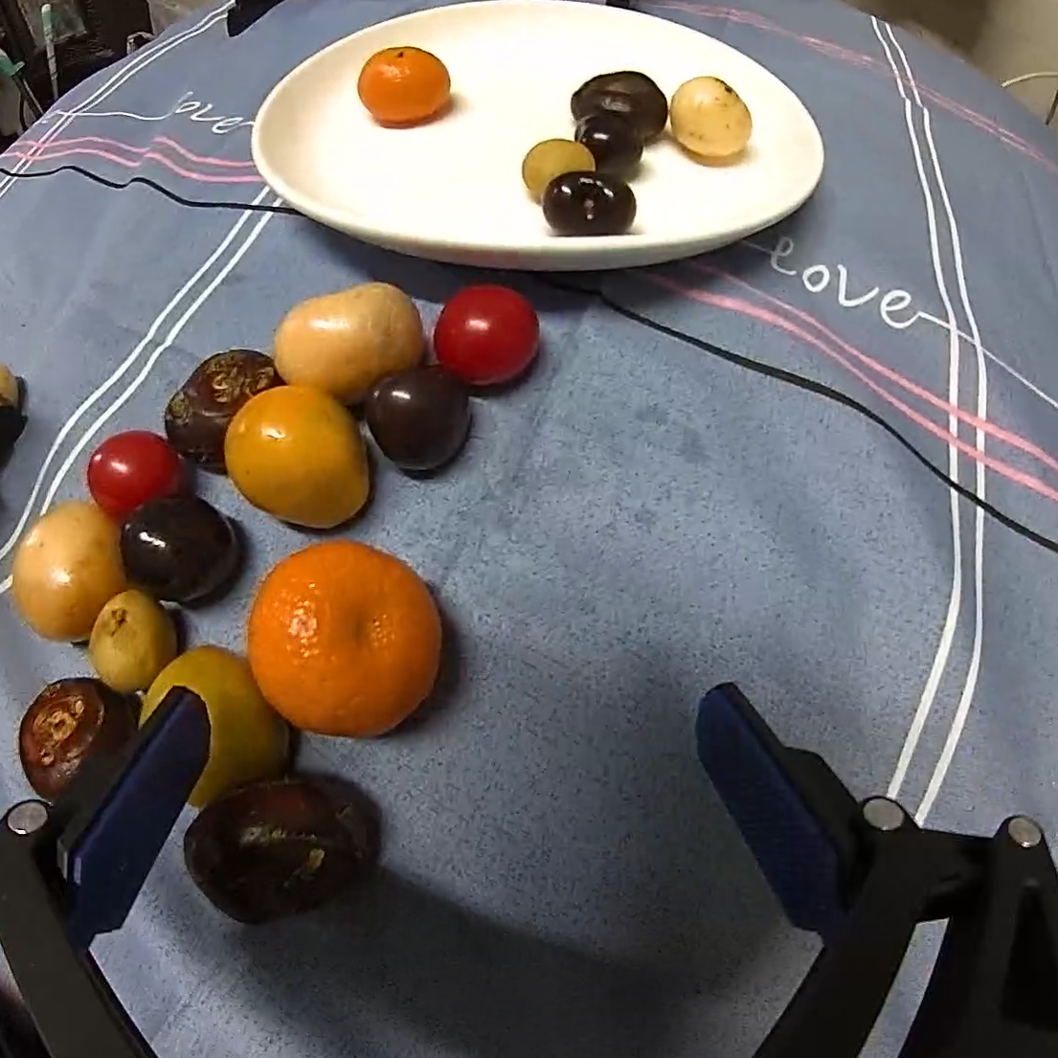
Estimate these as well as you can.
1. Against the white plate located at (x=435, y=190), is the orange located at (x=345, y=631) nearer to or farther from the camera? Reply closer or farther. Format: JSON
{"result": "closer"}
2. Image-space vertical direction needed to move the orange located at (x=345, y=631) onto the white plate located at (x=435, y=190): up or down? Format: JSON
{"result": "up"}
3. Left or right: in which direction does the orange located at (x=345, y=631) need to move to be horizontally centred, with the camera kept still? Format: JSON
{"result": "right"}
4. So the gripper opens to 2 centimetres. Is the orange located at (x=345, y=631) narrow enough for it? Format: JSON
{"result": false}
